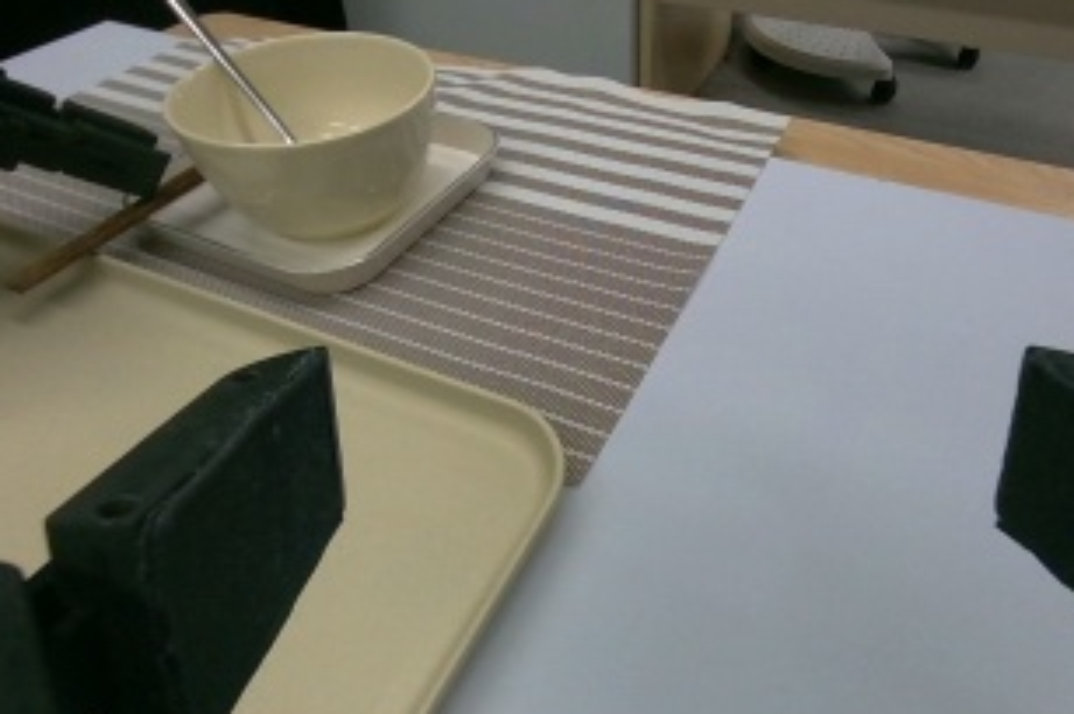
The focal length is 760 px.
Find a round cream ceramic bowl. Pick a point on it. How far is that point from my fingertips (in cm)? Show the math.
Where the fingertips would meet: at (661, 376), depth ≈ 11.2 cm
Round cream ceramic bowl: at (348, 82), depth ≈ 39.6 cm
Forward = object depth − fingertip depth = 39.6 − 11.2 = 28.4 cm
Right of the fingertips ≈ -14.1 cm
Down from the fingertips ≈ -13.7 cm
Distance = √(forward² + right² + down²) = √(28.4² + (-14.1)² + (-13.7)²) = 34.5 cm
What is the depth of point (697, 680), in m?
0.21
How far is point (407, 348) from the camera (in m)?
0.31
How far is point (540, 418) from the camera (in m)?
0.27
